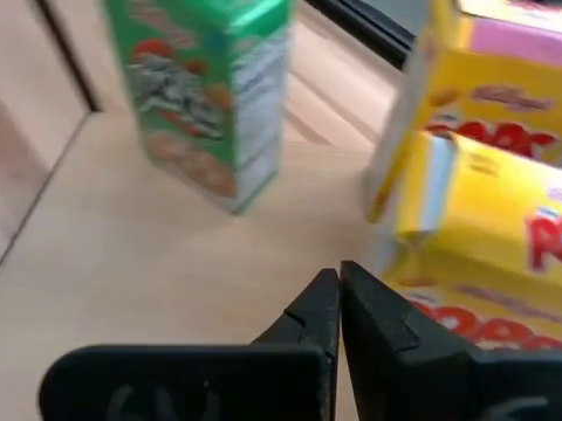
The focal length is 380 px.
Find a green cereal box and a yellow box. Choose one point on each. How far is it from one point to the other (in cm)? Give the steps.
Green cereal box: at (199, 47), depth ~ 14.7 cm
Yellow box: at (520, 64), depth ~ 13.6 cm
Offset in the image plane ~ 12.0 cm
Depth offset = 14.7 - 13.6 = 1.1 cm
Straight-line distance = sqrt(offset in the image plane**2 + depth offset**2) = sqrt(12.0**2 + 1.1**2) = 12.1 cm
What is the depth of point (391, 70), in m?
0.39
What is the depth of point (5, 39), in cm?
35.3
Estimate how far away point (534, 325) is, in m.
0.11
